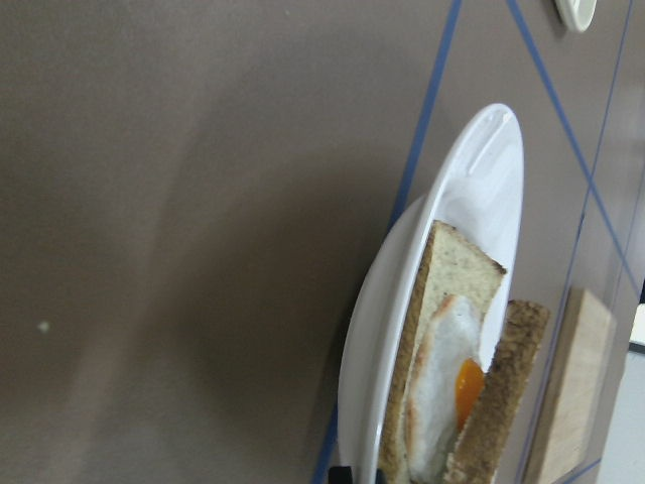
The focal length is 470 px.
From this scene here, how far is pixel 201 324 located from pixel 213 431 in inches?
1.68

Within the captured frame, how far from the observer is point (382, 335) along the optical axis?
0.508 ft

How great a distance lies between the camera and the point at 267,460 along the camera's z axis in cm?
19.4

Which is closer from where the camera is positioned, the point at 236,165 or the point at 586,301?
the point at 236,165

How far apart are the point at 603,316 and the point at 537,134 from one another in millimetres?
404

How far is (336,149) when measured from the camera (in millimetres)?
194

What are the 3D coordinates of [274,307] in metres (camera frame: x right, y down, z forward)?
(-0.019, 0.024, 0.181)

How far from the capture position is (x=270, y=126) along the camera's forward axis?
16.6cm

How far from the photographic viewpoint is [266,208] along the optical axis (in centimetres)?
17.0

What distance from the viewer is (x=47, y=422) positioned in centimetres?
12.4

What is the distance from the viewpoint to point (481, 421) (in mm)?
155

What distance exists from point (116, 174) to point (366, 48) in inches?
4.83

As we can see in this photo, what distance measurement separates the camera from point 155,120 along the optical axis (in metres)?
0.13

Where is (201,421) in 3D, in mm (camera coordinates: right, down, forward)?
(-42, 62, 163)

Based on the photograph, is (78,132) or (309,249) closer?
(78,132)

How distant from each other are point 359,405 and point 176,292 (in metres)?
0.07

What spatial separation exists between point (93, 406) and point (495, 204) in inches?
8.64

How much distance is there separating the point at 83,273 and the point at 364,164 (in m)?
0.13

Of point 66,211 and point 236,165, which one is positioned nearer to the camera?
point 66,211

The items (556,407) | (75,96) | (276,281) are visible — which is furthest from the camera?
(556,407)

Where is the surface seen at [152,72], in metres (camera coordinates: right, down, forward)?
(-0.048, -0.049, 0.132)

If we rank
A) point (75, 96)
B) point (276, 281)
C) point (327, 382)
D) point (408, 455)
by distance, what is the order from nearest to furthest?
point (75, 96) < point (408, 455) < point (276, 281) < point (327, 382)

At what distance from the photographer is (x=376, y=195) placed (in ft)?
0.73
